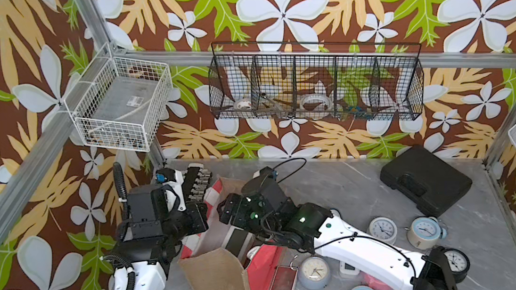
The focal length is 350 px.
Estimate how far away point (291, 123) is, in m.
1.144
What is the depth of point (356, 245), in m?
0.574
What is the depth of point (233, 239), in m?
0.975
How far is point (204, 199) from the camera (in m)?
0.828
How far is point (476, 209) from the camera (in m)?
1.103
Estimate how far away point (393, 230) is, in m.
0.995
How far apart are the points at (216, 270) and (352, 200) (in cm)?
49.9
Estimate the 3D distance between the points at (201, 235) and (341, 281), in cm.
39.5
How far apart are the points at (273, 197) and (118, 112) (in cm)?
50.3
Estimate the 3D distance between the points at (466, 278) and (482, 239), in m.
0.159
